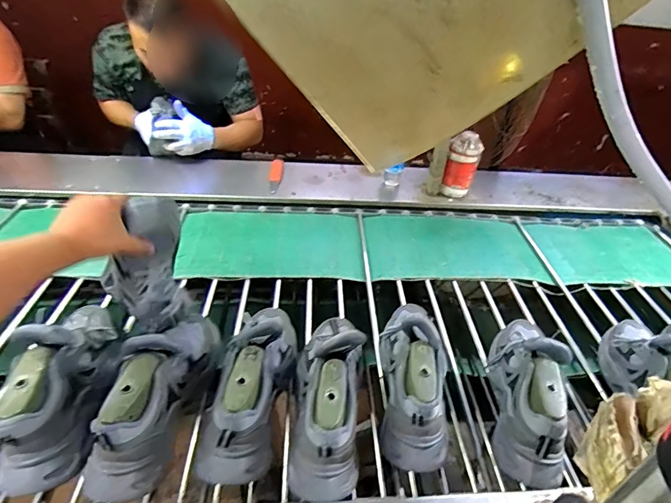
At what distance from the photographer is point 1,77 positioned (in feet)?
4.28

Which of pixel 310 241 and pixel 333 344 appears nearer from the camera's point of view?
pixel 333 344

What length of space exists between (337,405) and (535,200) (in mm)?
1043

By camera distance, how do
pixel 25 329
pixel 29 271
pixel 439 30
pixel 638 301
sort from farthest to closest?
pixel 638 301
pixel 25 329
pixel 29 271
pixel 439 30

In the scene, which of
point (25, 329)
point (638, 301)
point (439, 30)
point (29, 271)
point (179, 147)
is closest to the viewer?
point (439, 30)

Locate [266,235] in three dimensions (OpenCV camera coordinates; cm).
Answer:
(-18.0, -4.3, 113.1)

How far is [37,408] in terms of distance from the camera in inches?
22.80

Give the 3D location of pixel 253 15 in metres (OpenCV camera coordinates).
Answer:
(-0.030, -0.087, 0.157)

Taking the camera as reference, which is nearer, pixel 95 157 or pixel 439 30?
pixel 439 30

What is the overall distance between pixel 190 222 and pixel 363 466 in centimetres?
86.4

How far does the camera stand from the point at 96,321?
0.76 metres

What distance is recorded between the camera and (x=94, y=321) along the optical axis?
2.493 feet

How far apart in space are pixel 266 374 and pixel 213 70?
1.11 metres

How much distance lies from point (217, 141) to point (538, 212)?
103.0cm

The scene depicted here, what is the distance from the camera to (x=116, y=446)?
0.56 meters

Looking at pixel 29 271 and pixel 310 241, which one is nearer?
pixel 29 271

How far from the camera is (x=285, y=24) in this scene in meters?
0.16

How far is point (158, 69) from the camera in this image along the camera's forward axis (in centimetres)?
135.6

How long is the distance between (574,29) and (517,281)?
3.175 ft

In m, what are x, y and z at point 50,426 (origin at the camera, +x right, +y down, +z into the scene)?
(-0.388, 0.240, 0.600)

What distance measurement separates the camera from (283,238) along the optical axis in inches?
43.94

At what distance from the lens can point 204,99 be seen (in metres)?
1.50

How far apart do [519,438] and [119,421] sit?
1.838 feet
